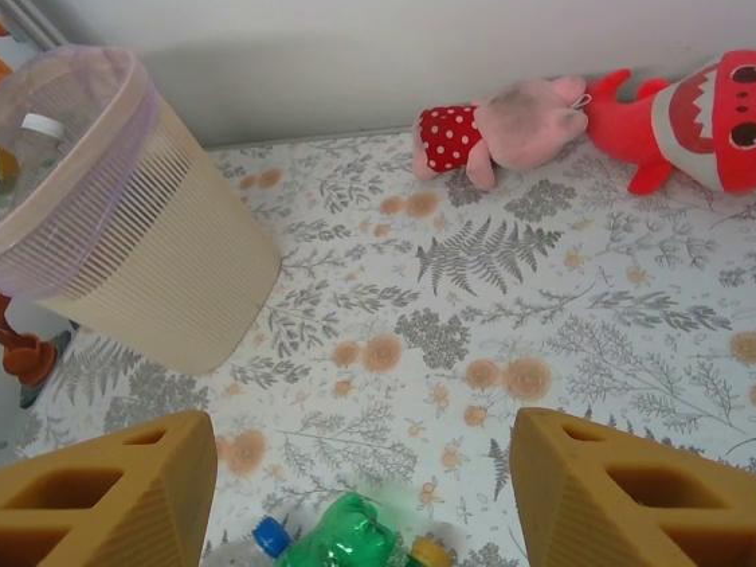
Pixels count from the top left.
Prompt: Is the green bottle at (352, 539) at a distance of less than 64 cm from the tips of the gripper fingers? Yes or no?
Response: Yes

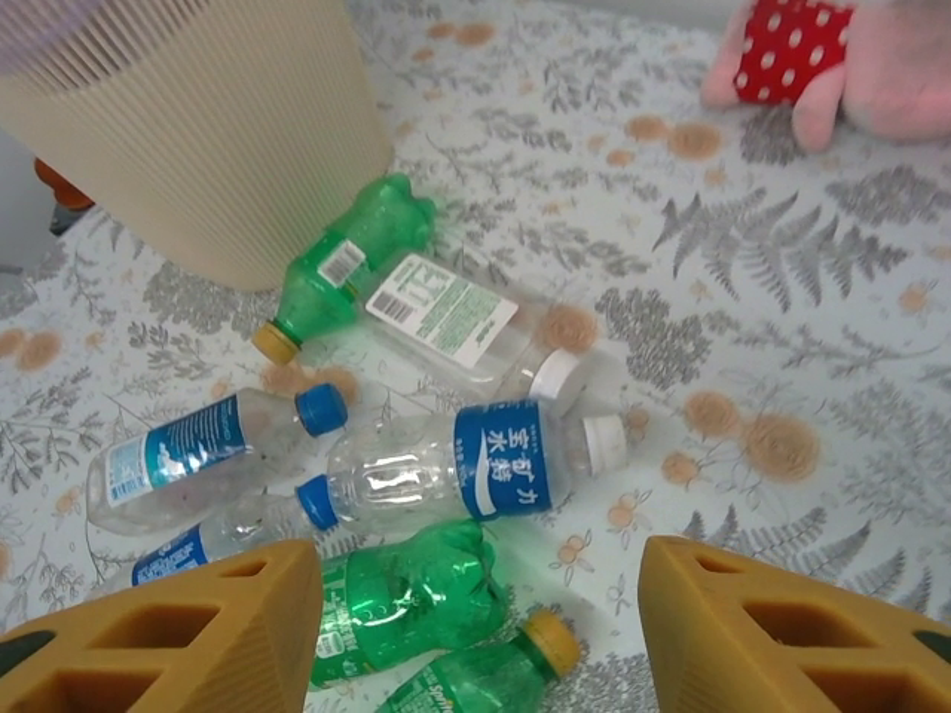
Prompt: Is the green bottle at (401, 594) at a distance of less than 17 cm from the tips of the gripper fingers? Yes or no?
Response: No

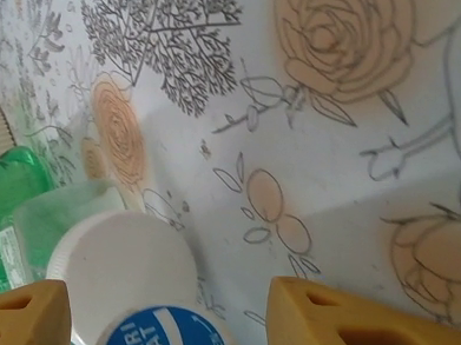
Prompt: Is the white cap at (122, 264) at a distance of less than 7 cm from the tips of the gripper fingers? Yes or no?
Response: Yes

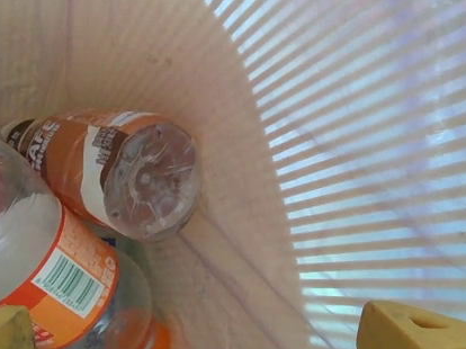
Prompt: Is the orange-labelled bottle at (34, 268) at a distance of less than 20 cm from the tips of the gripper fingers? Yes or no?
Response: Yes

